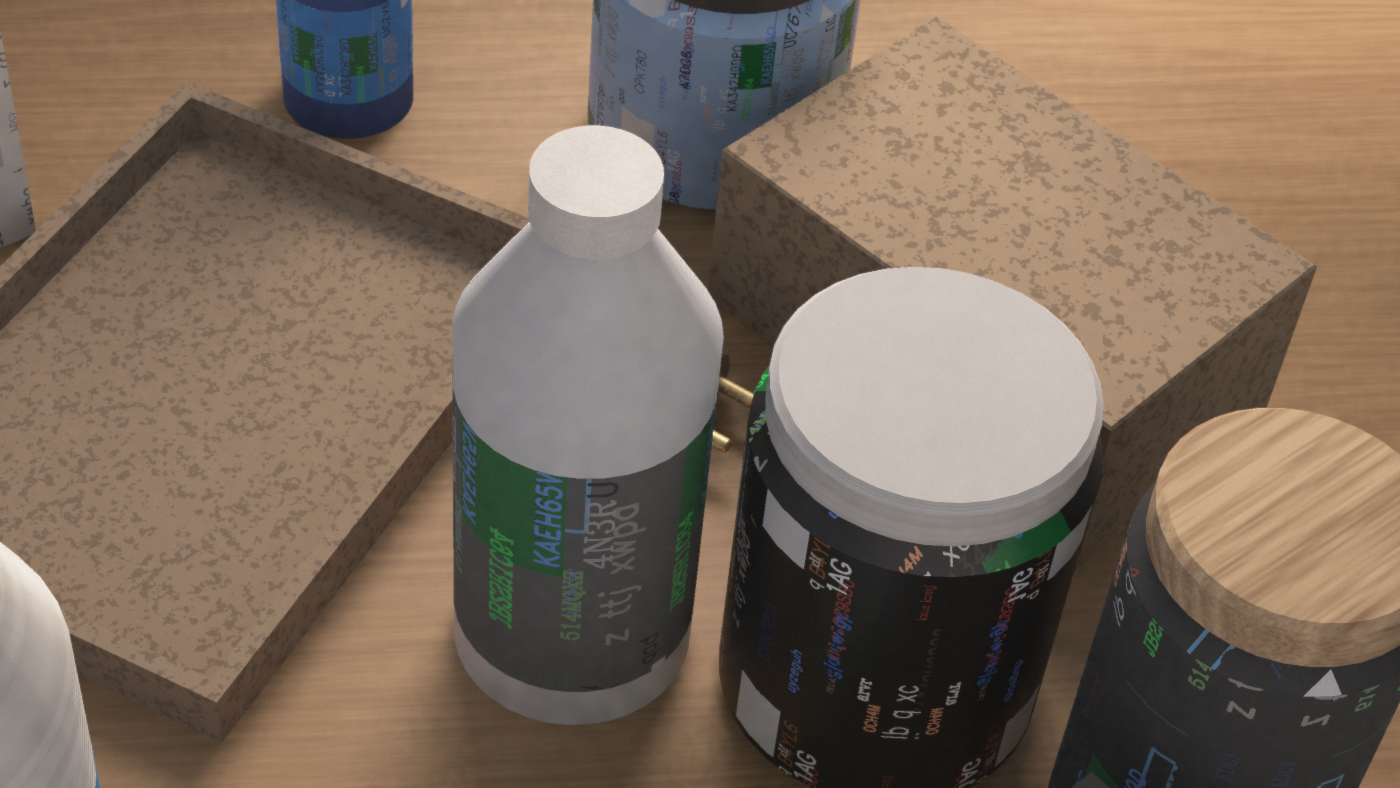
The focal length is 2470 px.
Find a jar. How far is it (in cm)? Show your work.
Location: (907, 529)
Endpoints: (737, 510), (1079, 553)
Size in the image = sqrt((1079 - 737)^2 + (553 - 510)^2) = 345 px
Actual size ≈ 8.3 cm
Depth = focal length * actual size / size in the image = 2470 * 8.3 / 345 = 59.4 cm
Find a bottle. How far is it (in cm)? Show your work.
Location: (581, 441)
Endpoints: (453, 425), (713, 425)
Size in the image = 713 - 453 = 260 px
Actual size ≈ 6.2 cm
Depth = focal length * actual size / size in the image = 2470 * 6.2 / 260 = 58.9 cm
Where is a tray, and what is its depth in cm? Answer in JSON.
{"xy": [224, 391], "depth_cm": 71.9}
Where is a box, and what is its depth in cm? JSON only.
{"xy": [1023, 222], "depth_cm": 70.4}
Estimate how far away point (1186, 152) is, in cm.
82.5
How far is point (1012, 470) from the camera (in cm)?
56.3
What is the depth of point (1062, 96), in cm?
83.9
